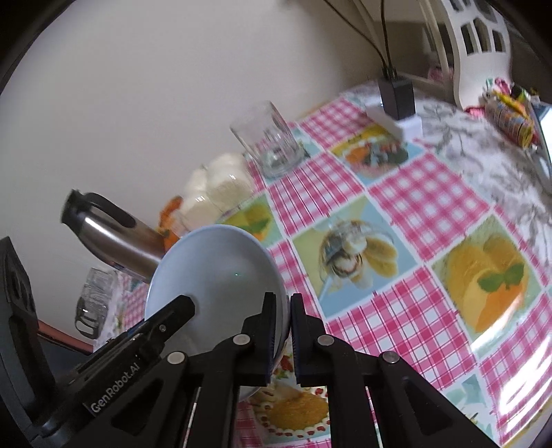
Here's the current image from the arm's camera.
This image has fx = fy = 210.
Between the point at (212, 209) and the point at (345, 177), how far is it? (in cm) 22.6 cm
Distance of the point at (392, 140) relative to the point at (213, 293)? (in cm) 32.8 cm
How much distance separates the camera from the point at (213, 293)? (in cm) 15.6 cm
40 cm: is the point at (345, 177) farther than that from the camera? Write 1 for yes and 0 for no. 0
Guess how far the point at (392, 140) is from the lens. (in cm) 27.3 cm
